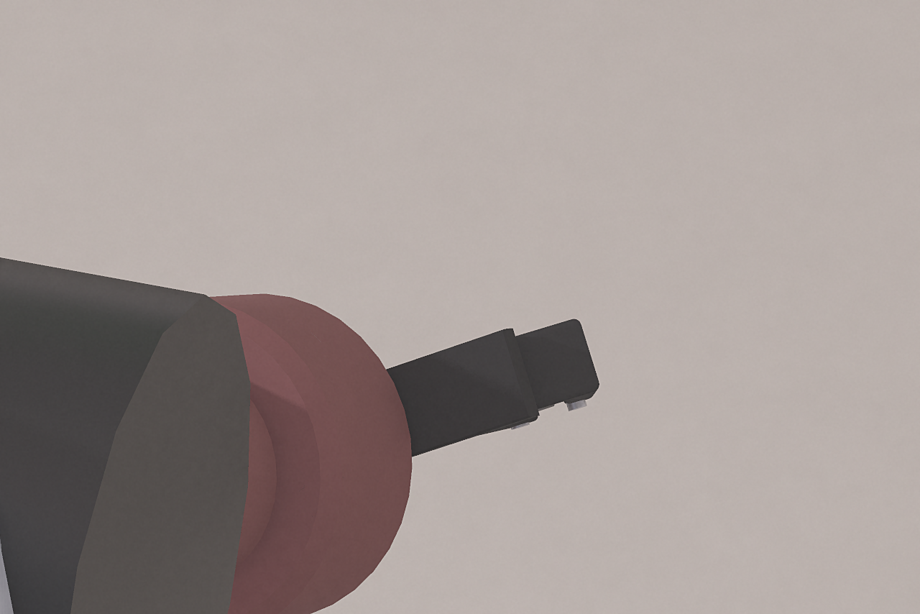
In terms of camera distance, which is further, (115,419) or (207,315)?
(207,315)

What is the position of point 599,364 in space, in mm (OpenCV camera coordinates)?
(95, 39, 2055)

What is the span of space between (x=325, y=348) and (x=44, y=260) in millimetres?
1491

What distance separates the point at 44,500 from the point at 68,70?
1827 millimetres

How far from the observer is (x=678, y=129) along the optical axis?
7.339ft

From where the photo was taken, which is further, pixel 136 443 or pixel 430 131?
pixel 430 131

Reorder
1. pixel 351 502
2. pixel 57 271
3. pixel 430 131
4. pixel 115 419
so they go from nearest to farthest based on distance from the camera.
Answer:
pixel 115 419
pixel 57 271
pixel 351 502
pixel 430 131

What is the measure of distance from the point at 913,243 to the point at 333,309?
413mm

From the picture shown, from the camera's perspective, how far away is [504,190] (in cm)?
218.7

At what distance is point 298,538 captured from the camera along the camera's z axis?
64.6 centimetres

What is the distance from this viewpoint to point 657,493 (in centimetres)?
196.7

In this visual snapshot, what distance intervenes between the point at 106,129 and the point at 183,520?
1.718 meters

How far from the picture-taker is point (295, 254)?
2.135m

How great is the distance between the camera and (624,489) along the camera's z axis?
1969 millimetres

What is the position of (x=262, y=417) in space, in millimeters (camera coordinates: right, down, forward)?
(-42, 24, 649)

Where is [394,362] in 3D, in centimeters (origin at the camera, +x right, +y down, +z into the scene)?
(-4.4, 3.7, 205.6)

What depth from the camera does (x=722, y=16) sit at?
7.668ft

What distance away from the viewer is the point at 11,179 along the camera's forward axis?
2195 mm

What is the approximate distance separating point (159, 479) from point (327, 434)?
0.419ft

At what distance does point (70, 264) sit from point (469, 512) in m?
0.367

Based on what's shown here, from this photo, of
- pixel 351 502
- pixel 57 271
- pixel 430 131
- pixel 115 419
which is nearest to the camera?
pixel 115 419

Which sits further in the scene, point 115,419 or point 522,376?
point 522,376

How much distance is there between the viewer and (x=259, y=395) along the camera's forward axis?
2.128ft
